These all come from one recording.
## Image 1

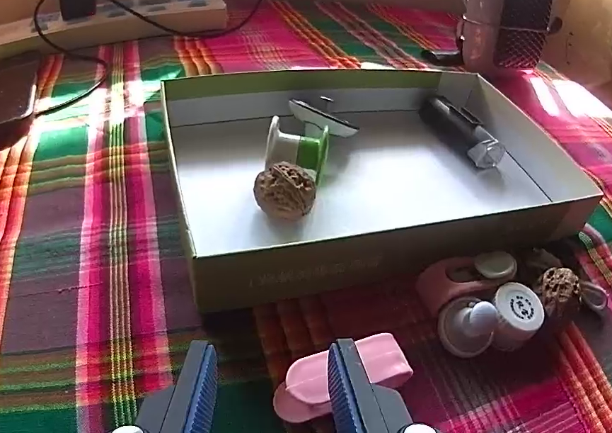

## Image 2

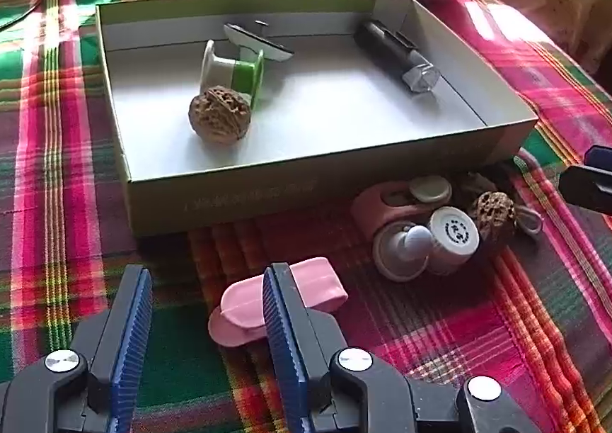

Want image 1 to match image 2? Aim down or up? Down.
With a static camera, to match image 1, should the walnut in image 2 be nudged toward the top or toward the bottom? Toward the bottom.
